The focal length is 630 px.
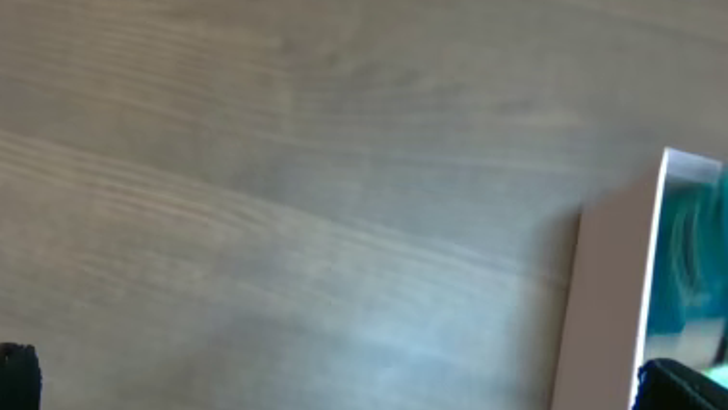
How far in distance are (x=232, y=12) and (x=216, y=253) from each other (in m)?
0.177

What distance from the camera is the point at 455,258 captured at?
1.344 feet

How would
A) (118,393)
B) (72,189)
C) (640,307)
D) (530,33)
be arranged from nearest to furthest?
1. (640,307)
2. (118,393)
3. (72,189)
4. (530,33)

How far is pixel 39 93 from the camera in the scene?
411 mm

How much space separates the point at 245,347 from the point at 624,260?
0.221m

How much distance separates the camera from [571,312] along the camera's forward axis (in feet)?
1.300

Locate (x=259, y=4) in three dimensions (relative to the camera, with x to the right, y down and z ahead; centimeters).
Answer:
(-7.7, -14.7, 44.7)

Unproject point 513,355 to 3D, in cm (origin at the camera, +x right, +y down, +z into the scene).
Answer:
(9.1, 9.2, 39.7)

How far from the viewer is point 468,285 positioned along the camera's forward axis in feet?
1.332

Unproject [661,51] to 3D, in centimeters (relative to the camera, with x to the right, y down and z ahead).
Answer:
(22.1, -11.5, 46.8)

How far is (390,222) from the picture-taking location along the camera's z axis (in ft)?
1.351

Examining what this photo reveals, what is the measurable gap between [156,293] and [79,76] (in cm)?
16.3

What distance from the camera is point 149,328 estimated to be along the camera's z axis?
0.379 m

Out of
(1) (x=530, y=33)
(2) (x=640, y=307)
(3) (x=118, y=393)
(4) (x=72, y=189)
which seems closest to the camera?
(2) (x=640, y=307)

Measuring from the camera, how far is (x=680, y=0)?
482 millimetres

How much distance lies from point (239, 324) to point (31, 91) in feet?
0.704

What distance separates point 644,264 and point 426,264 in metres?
0.133

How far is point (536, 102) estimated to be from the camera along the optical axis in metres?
0.446

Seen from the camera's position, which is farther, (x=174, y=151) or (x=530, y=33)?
(x=530, y=33)

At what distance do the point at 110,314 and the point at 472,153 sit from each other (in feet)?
0.839

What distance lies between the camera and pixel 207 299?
1.270 ft

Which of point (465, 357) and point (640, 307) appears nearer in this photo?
point (640, 307)

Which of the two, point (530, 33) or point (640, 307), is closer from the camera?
point (640, 307)
